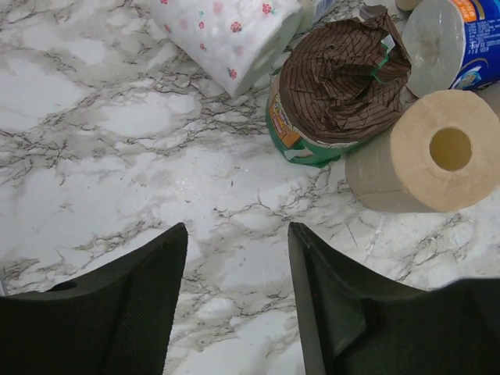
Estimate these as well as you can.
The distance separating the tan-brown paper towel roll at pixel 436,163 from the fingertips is 21 cm.
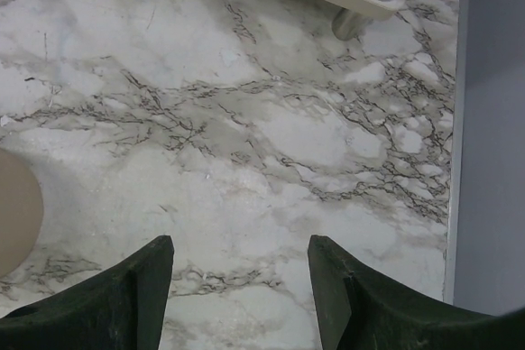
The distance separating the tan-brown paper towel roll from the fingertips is 16 cm.
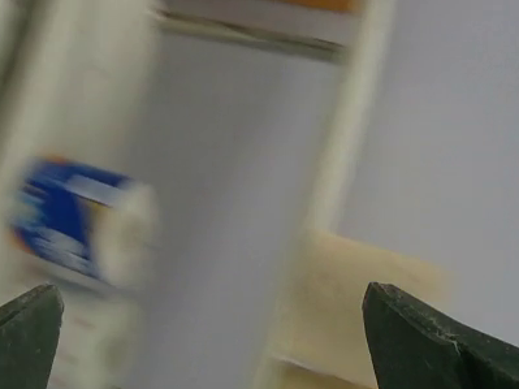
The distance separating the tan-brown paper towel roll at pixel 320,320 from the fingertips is 26 cm.
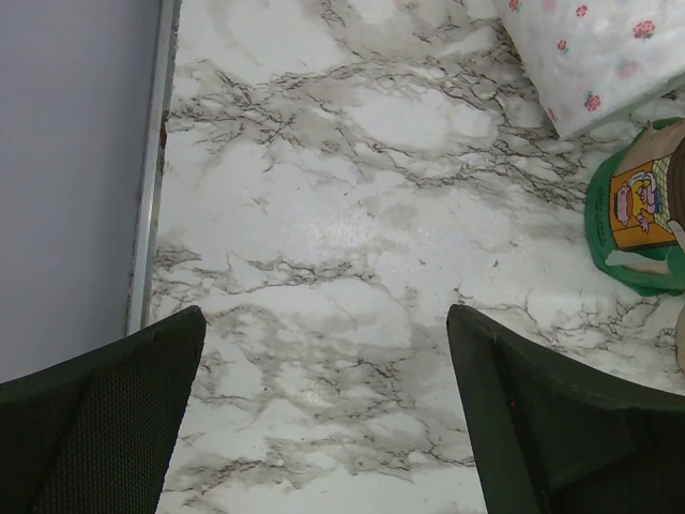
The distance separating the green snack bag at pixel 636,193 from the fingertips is 21 cm.
